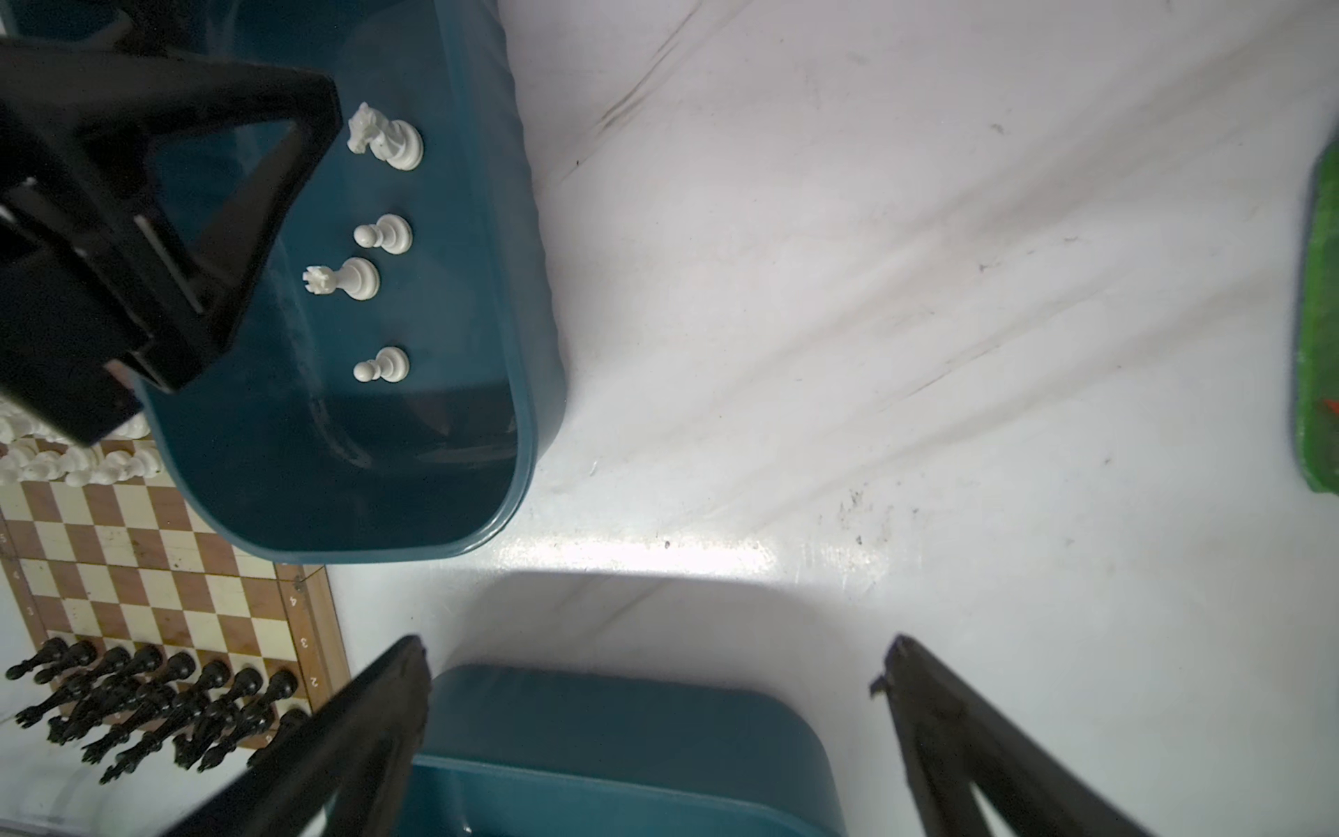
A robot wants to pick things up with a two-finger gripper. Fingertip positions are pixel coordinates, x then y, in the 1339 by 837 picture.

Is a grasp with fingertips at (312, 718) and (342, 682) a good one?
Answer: No

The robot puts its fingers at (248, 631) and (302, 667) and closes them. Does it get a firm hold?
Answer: No

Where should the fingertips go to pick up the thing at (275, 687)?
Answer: [[262, 661], [315, 696]]

